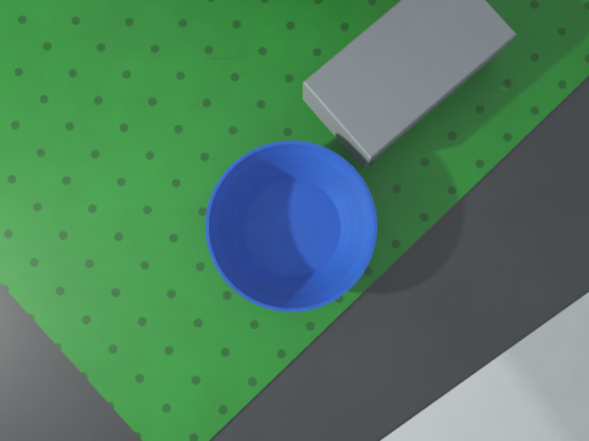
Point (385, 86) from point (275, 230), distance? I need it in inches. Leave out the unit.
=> 4
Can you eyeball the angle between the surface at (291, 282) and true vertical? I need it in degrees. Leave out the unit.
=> 34
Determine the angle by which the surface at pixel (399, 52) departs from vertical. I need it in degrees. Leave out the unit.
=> 90
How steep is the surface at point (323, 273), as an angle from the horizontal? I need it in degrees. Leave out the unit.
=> 56
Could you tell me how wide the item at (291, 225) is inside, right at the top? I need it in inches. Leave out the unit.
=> 3
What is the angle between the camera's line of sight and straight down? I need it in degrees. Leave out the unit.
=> 4
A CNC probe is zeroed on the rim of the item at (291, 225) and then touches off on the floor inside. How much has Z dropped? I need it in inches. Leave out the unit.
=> 1
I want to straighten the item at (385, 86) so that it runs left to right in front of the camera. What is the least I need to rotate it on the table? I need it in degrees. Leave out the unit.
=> 40
